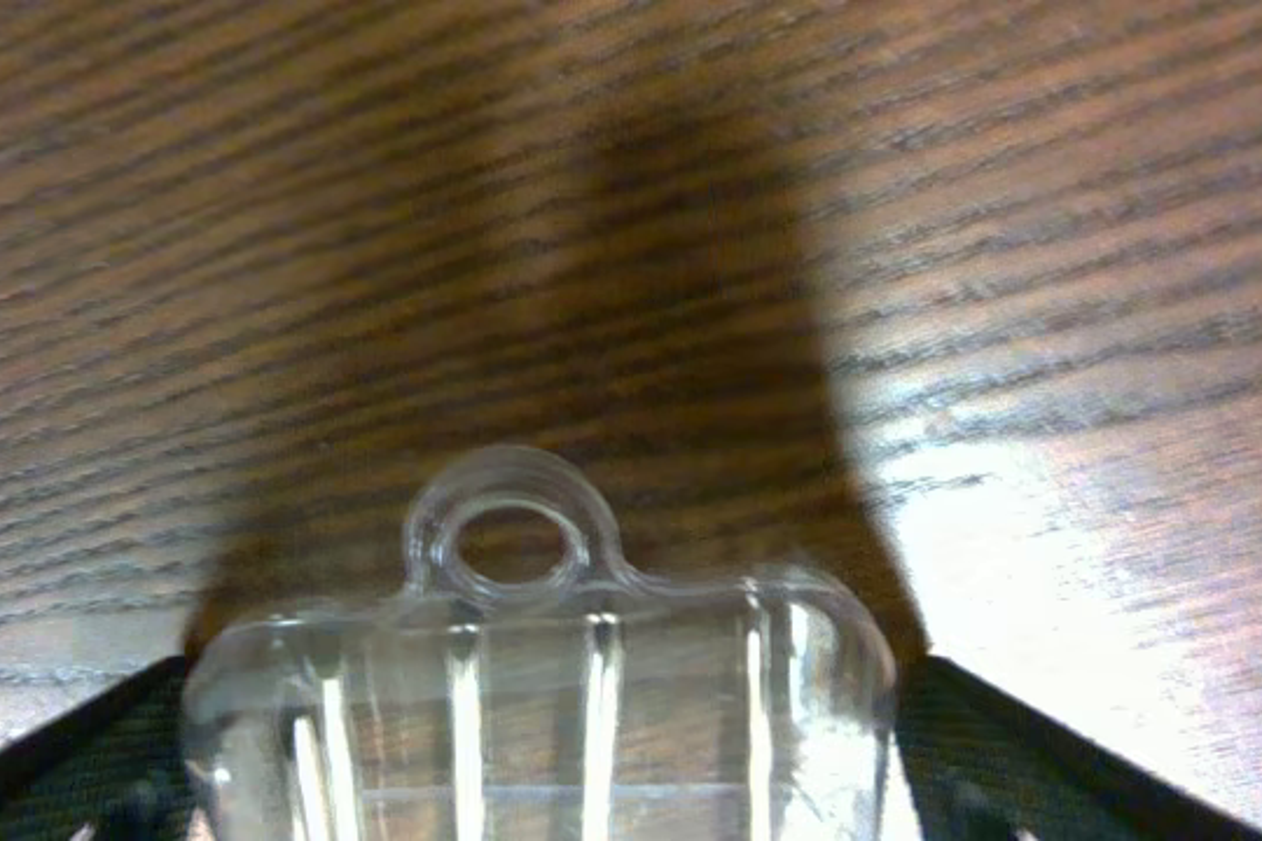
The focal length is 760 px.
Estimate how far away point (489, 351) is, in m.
0.075
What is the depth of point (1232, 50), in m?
0.065
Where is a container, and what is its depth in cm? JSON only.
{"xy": [597, 702], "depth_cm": 8.2}
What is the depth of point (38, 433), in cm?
7.8
